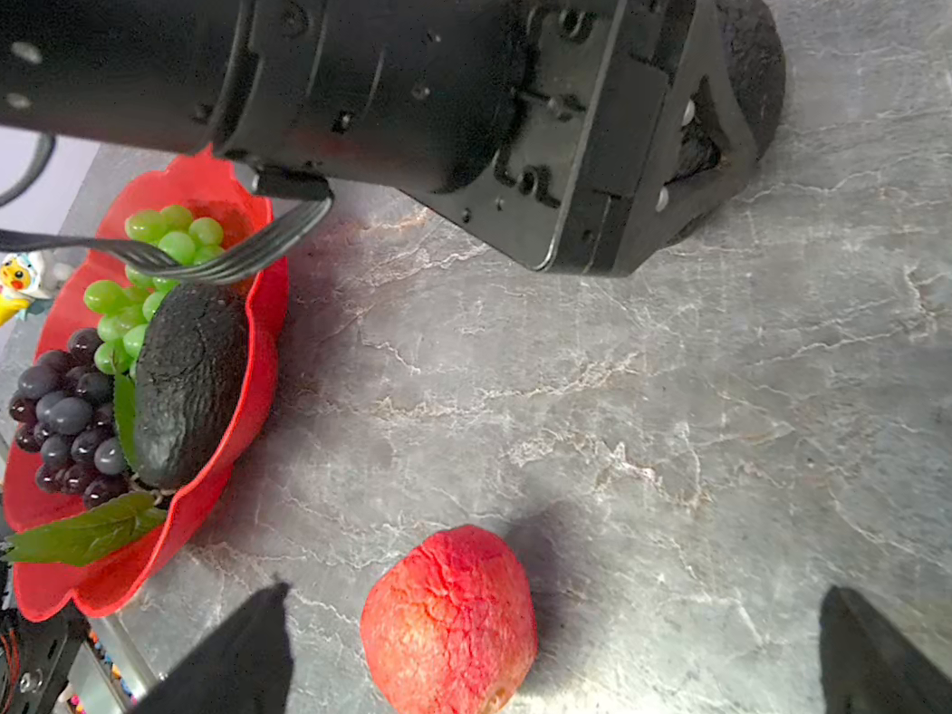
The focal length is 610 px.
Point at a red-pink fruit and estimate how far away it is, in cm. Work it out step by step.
Pixel: (449, 632)
Edges: (396, 565), (512, 696)
Size in pixels = sqrt((512 - 396)**2 + (696 - 565)**2) = 175 px
Real size ~ 5.3 cm
Distance from the camera = focal length * real size / size in pixels = 610 * 5.3 / 175 = 18.5 cm
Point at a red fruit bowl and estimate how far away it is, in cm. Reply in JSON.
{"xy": [254, 401], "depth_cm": 28.6}
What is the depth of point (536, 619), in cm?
22.3
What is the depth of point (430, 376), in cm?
28.6
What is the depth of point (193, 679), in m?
0.074
